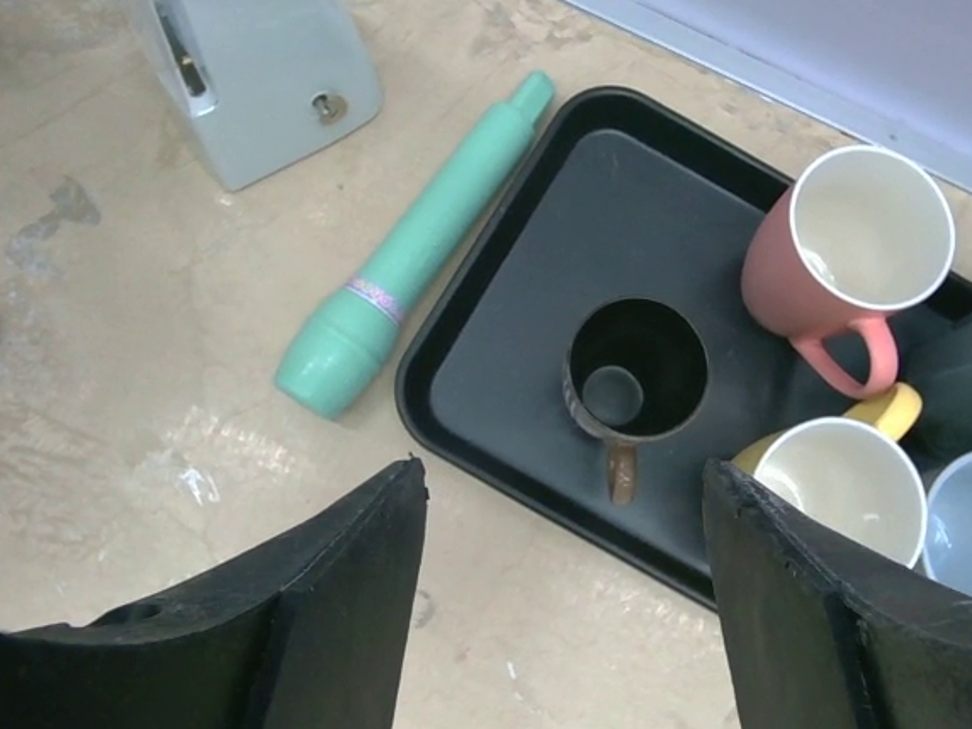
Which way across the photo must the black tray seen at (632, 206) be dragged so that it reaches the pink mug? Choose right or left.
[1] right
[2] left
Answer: [1] right
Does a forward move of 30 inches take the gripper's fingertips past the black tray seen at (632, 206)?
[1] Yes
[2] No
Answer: [1] Yes
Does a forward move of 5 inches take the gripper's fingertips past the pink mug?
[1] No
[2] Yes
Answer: [1] No
